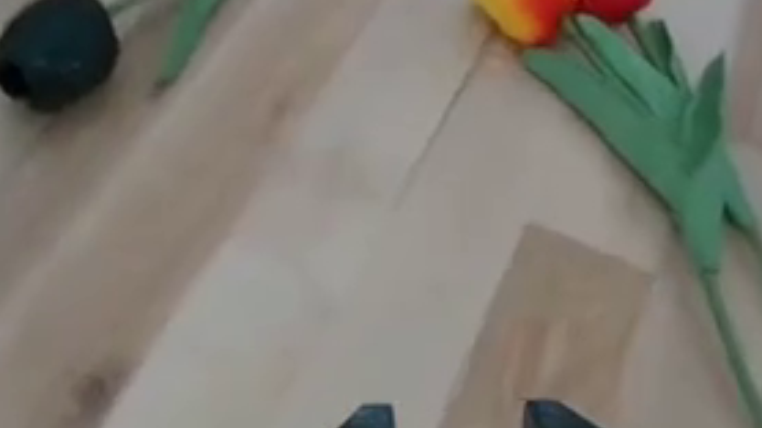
Tell me the distance from the camera to the black tulip.
(1) 8.5 cm
(2) 28.5 cm
(3) 15.6 cm
-> 2
What depth does the camera see the green stem @ column 755, row 237 at?
(1) 31.0 cm
(2) 48.6 cm
-> 1
In this image, is the black tulip narrower than 2 cm?
(1) Yes
(2) No
-> 2
